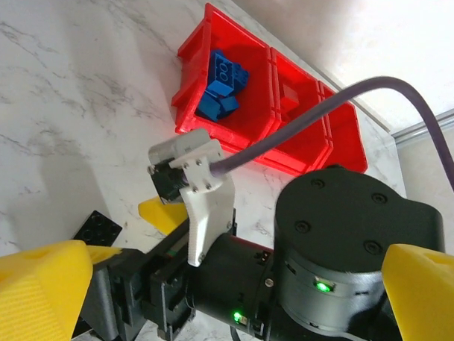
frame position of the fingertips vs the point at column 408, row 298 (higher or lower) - higher
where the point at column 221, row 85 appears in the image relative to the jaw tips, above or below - above
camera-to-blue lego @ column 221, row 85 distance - 38.6 centimeters
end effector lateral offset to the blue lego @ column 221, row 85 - left: 2.4 centimeters
